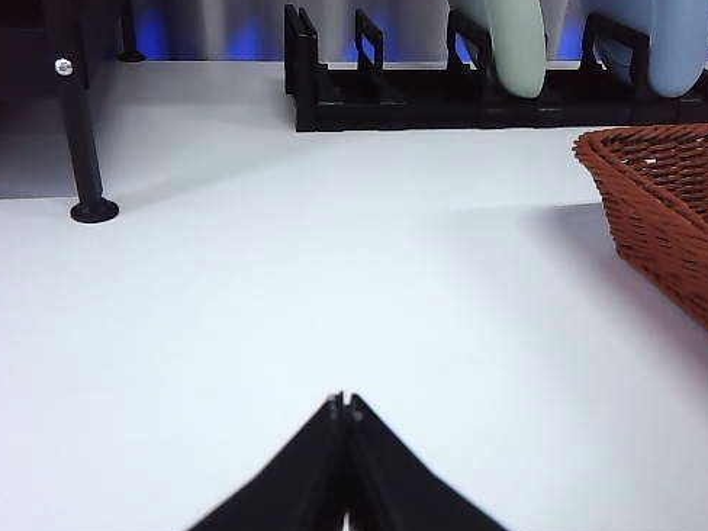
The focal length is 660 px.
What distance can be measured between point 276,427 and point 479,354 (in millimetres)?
109

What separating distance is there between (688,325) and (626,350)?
0.158ft

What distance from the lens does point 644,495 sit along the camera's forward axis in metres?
0.256

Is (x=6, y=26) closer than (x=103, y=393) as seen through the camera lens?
No

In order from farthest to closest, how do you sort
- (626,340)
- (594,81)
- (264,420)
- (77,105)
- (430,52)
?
(430,52) > (594,81) > (77,105) > (626,340) > (264,420)

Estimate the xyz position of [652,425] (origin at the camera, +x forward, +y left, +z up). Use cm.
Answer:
(28.9, -13.0, -7.0)

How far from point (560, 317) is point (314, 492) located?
289 millimetres

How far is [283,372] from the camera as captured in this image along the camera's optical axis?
30.4cm

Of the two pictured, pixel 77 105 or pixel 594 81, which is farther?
pixel 594 81

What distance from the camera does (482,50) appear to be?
1.880 ft

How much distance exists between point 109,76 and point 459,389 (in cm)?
52.3

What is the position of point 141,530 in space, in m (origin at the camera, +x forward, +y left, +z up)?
(0.230, 0.075, -0.094)

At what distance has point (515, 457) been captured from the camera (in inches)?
10.58

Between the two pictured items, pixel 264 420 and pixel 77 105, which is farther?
pixel 77 105

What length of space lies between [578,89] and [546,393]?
427 mm

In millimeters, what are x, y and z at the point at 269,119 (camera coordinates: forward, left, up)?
(584, 75, 129)

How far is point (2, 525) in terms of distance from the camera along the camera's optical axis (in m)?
0.228

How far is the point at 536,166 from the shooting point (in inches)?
20.76

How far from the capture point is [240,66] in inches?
28.13

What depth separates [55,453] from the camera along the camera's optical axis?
10.10 inches

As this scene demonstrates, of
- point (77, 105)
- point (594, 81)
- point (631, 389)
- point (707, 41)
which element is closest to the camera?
point (631, 389)

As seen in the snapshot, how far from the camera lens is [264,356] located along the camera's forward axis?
0.313 meters

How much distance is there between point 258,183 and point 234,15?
342 millimetres
